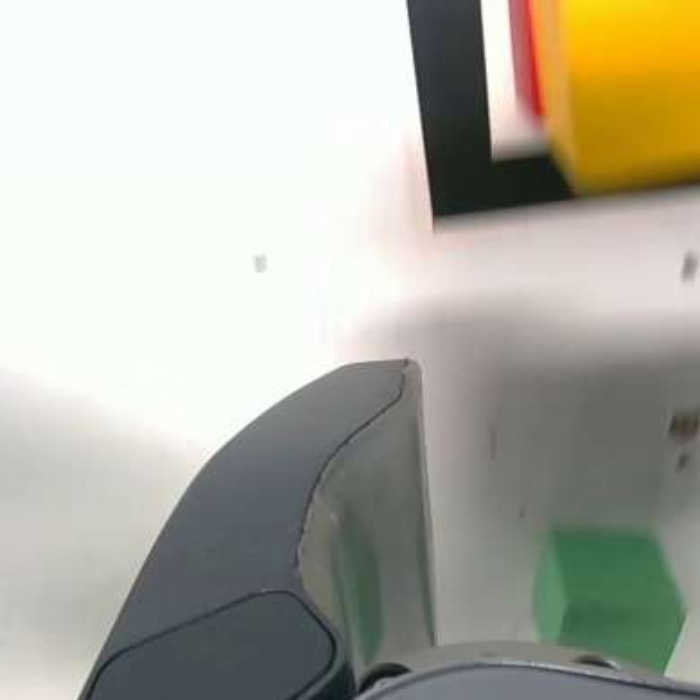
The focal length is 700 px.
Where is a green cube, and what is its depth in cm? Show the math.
Position in the image: (612, 598)
Edge pixels: (538, 572), (682, 611)
Apparent size = √((682 - 538)² + (611 - 572)²) = 149 px
Real size ≈ 5.2 cm
Distance from the camera = focal length × real size / apparent size = 700 × 5.2 / 149 = 24.4 cm
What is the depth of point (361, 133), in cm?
18.8
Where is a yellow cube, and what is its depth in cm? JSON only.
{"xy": [686, 81], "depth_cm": 10.6}
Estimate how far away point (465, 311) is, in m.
0.214
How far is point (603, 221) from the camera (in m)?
0.199
